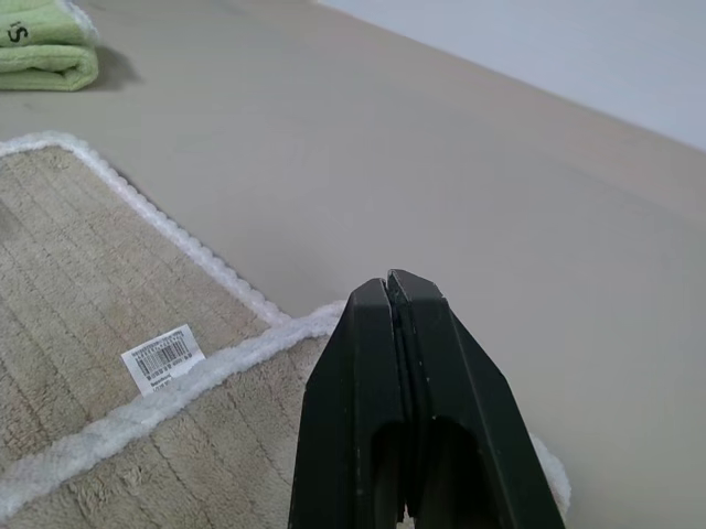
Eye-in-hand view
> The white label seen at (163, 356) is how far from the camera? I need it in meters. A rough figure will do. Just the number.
0.17
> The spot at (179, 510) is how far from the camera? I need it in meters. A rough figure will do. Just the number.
0.13
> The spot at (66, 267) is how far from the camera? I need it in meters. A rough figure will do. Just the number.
0.20
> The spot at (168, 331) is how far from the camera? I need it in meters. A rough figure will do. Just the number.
0.18
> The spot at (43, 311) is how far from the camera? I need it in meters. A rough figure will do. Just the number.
0.18
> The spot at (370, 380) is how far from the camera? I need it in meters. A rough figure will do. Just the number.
0.06
